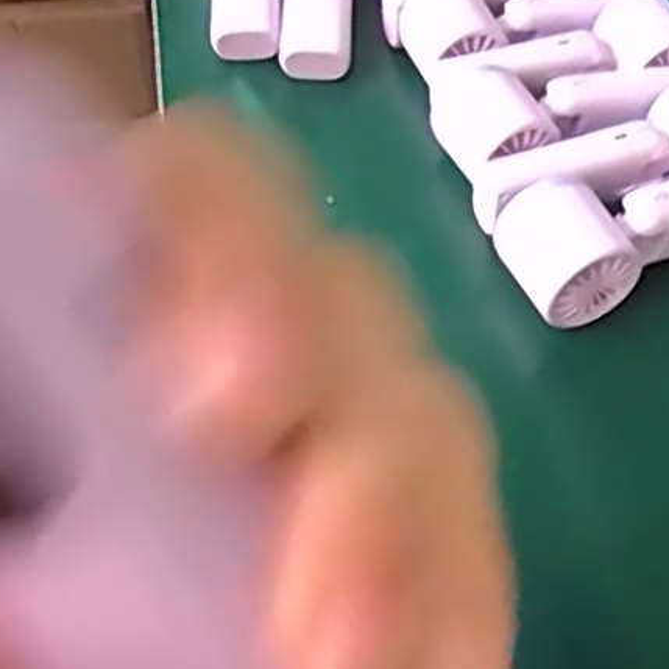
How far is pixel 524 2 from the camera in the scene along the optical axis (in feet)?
1.917

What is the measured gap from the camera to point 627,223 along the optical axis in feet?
1.563

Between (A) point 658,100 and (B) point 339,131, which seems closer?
(A) point 658,100

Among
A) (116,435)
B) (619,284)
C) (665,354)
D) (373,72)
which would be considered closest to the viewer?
(116,435)

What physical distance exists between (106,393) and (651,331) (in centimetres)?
47.2

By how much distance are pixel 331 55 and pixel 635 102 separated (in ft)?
0.601

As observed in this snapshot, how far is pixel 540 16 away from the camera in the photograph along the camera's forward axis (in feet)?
1.907

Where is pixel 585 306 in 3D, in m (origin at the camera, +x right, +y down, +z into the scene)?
(0.121, -0.013, 0.470)

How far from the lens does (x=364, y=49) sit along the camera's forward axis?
61.8 cm

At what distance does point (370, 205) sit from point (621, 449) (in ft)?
0.735

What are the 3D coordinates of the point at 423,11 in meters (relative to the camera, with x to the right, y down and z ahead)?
(0.053, -0.196, 0.584)

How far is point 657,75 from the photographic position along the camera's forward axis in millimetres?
546

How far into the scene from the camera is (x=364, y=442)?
0.097 metres

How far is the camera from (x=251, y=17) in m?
0.603

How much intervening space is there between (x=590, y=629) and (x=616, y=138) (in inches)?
10.90

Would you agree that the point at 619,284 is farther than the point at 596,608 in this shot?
No

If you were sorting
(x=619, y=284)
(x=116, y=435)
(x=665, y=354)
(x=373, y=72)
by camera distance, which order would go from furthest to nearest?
(x=373, y=72), (x=665, y=354), (x=619, y=284), (x=116, y=435)

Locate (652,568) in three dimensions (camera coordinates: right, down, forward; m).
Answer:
(0.177, 0.130, 0.555)

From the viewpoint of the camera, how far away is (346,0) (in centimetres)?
62.0

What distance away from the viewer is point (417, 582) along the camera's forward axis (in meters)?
0.102

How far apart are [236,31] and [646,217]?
27.7cm

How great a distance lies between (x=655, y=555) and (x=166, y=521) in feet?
1.662

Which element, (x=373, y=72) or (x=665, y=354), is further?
(x=373, y=72)
